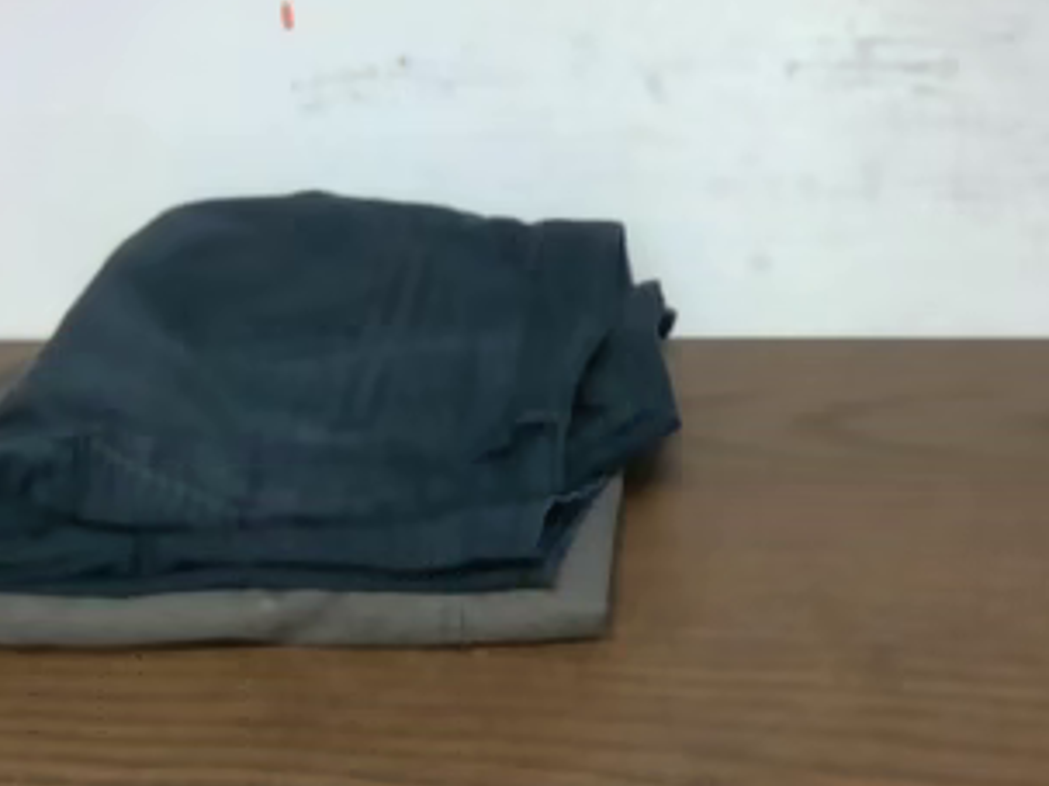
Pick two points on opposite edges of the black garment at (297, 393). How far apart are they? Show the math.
Actual span ~ 24.7 cm
Opposite edges: (10, 396), (671, 390)
Apparent span = sqrt((671 - 10)**2 + (396 - 390)**2) = 661 px
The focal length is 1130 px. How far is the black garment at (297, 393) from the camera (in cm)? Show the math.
Depth = focal length * actual span / apparent span = 1130 * 24.7 / 661 = 42.2 cm
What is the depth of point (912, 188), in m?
0.571
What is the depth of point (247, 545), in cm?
38.0
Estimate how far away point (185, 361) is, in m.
0.442
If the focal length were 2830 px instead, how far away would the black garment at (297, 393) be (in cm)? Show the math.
Depth = focal length * actual span / apparent span = 2830 * 24.7 / 661 = 105.8 cm
